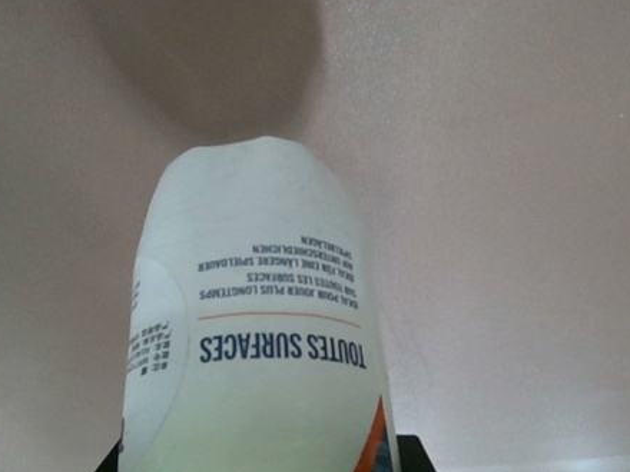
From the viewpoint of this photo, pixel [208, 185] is 15 cm away.
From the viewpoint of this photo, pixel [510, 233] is 28 cm away.
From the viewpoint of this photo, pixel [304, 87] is 21 cm away.
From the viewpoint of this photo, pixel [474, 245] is 29 cm away.
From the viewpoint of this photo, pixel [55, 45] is 20 cm away.
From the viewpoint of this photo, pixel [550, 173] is 25 cm away.
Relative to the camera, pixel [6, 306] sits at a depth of 31 cm.
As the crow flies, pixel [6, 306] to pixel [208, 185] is 22 cm.
